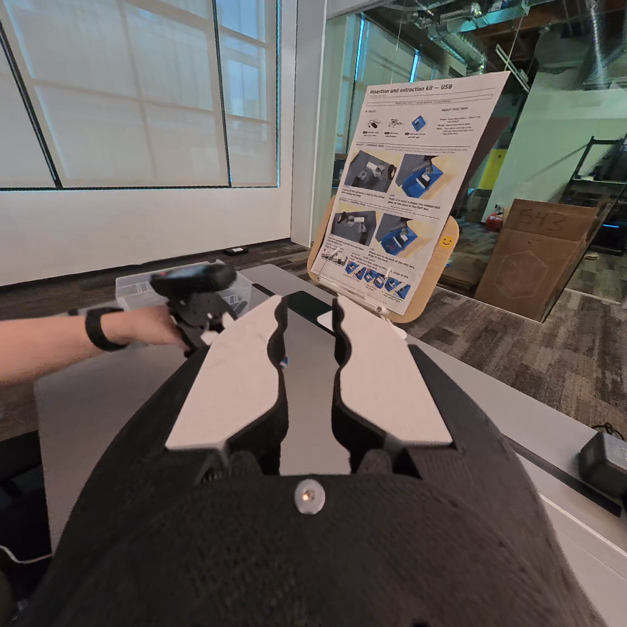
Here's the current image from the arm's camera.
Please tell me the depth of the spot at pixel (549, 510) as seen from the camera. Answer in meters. 0.382 meters
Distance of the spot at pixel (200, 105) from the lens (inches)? 103.8 inches
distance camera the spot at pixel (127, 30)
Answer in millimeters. 2091 millimeters
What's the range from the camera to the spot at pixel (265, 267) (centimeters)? 109.5 centimeters
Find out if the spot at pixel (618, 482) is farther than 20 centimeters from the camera yes
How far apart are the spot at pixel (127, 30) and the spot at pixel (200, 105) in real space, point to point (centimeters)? 67.0 centimeters
